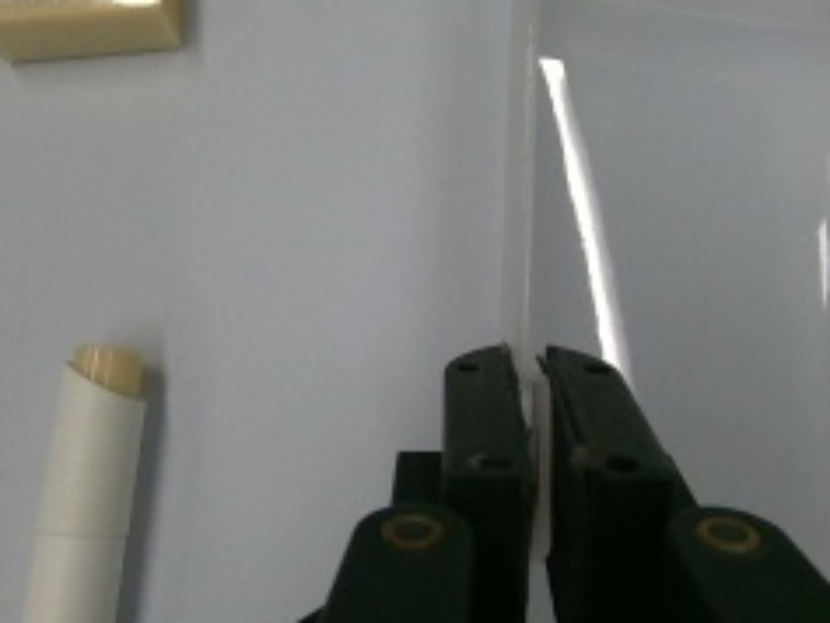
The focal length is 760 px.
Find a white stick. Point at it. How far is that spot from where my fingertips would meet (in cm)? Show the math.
Where the fingertips would meet: pixel (507, 397), depth ≈ 11.2 cm
White stick: pixel (99, 411), depth ≈ 11.3 cm
Ahead = object depth - fingertip depth = 11.3 - 11.2 = 0.1 cm
Right of the fingertips ≈ -6.1 cm
Down from the fingertips ≈ 0.2 cm
Straight-line distance = √(ahead² + right² + down²) = √(0.1² + (-6.1)² + 0.2²) = 6.1 cm
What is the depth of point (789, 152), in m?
0.135
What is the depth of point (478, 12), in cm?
14.2
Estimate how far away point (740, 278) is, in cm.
13.0
